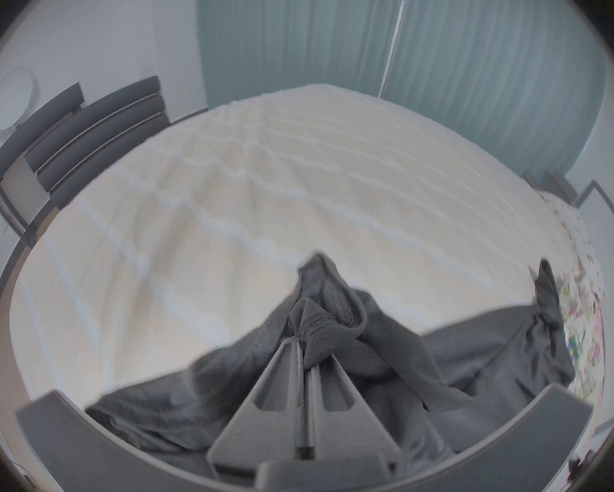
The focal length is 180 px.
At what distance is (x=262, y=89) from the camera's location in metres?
1.25

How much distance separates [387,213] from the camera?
0.20m

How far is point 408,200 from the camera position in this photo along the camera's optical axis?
22.0 cm

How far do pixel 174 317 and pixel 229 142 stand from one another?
27.4 cm

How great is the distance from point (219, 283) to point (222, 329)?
35 millimetres

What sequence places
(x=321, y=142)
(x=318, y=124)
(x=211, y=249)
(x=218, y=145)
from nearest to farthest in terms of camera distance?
(x=211, y=249) < (x=218, y=145) < (x=321, y=142) < (x=318, y=124)

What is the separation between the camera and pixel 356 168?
247 millimetres

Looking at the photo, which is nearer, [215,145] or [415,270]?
[415,270]

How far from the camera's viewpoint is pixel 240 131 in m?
0.29

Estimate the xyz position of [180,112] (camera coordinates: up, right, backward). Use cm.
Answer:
(130.1, -122.2, -126.3)

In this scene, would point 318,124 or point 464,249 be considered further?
point 318,124

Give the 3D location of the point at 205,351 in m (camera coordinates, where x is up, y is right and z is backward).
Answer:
(-0.070, -0.067, -0.099)

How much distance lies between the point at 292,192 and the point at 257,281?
0.360 feet

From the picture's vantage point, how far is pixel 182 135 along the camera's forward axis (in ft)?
0.89

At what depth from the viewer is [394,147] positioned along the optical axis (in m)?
0.33

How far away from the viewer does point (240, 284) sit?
0.13 metres

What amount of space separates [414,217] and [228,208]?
216 mm

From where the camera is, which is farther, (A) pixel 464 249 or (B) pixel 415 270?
(A) pixel 464 249

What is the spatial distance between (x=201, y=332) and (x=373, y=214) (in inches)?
7.70

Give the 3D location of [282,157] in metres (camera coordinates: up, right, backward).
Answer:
(0.127, -0.035, -0.242)

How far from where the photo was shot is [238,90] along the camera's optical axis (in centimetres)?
130.0

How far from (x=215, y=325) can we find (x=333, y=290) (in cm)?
8.6

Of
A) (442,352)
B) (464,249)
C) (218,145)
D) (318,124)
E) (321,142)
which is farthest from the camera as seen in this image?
(318,124)
